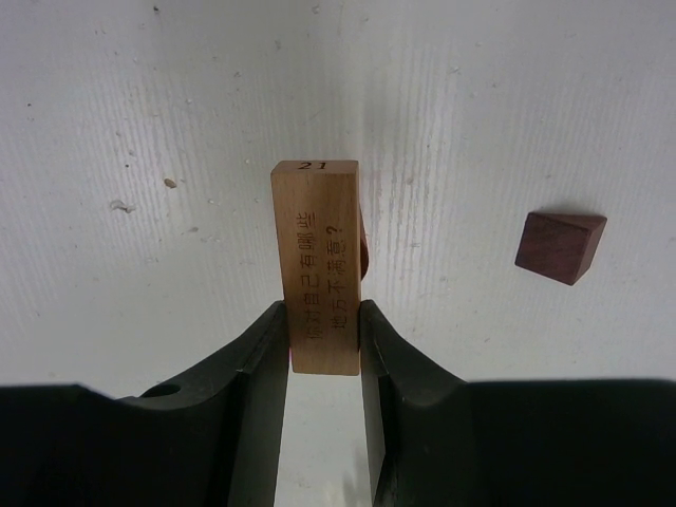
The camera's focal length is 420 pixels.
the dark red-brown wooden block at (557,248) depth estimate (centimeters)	19.8
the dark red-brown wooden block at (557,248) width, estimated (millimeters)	35
